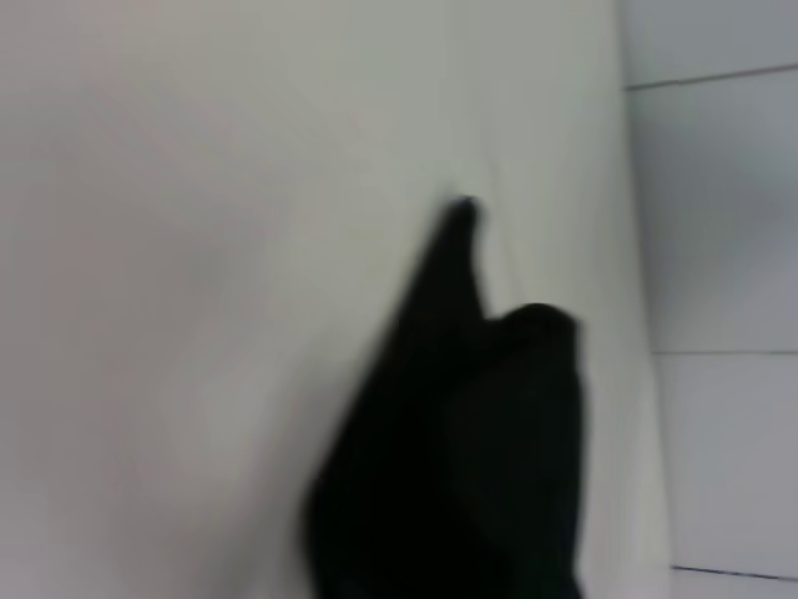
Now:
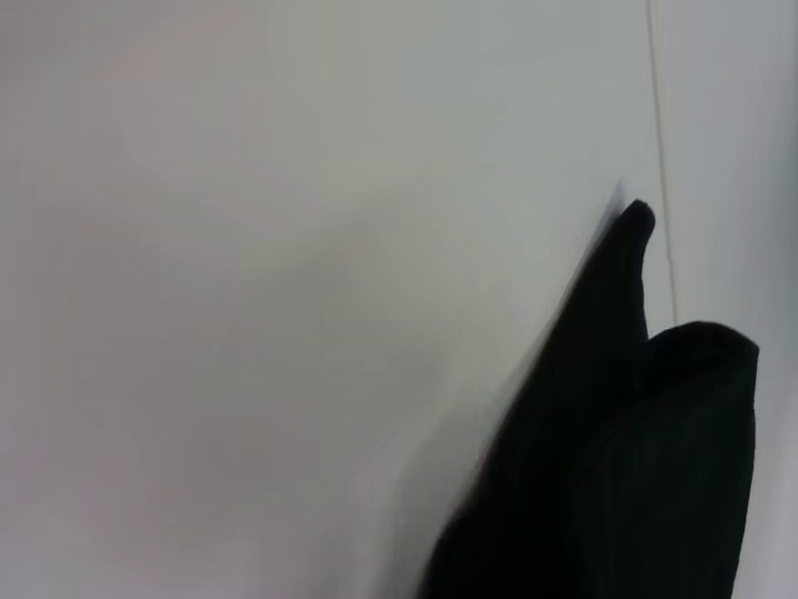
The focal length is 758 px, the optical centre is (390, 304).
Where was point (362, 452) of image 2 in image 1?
[210, 428]
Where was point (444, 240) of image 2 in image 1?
[285, 226]
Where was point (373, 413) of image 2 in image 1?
[220, 391]
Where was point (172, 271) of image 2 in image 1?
out of view
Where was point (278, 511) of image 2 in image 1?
[124, 484]
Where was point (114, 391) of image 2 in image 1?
out of view
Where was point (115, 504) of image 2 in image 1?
out of view
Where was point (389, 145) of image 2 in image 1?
[222, 134]
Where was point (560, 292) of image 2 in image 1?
[406, 277]
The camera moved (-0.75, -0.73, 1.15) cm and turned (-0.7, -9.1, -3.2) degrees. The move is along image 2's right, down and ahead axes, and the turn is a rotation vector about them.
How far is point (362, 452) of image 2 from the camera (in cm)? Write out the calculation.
Same point in image 1: (210, 428)
Lens distortion: small
With the camera's turn undone = (210, 428) rotated by (0.7, 9.1, 3.2) degrees = (328, 409)
Shift in y = 409 - 452 = -43 px
Pixels from centre = 409 - 304 = 105 px
Depth = (focal length × move down - pixels from centre × move ahead) / shift = (758 × (-0.73) - 105 × 1.15) / (-43) = (-553.34 - 120.75) / (-43) = -674.09 / (-43) = 15.7 cm
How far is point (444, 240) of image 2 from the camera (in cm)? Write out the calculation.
Same point in image 1: (285, 226)
Lens distortion: small
With the camera's turn undone = (285, 226) rotated by (0.7, 9.1, 3.2) degrees = (411, 215)
Shift in x = 411 - 444 = -33 px
Pixels from centre = 411 - 390 = 21 px
Depth = (focal length × move right - pixels from centre × move ahead) / shift = (758 × (-0.75) - 21 × 1.15) / (-33) = (-568.5 - 24.15) / (-33) = -592.65 / (-33) = 18.0 cm
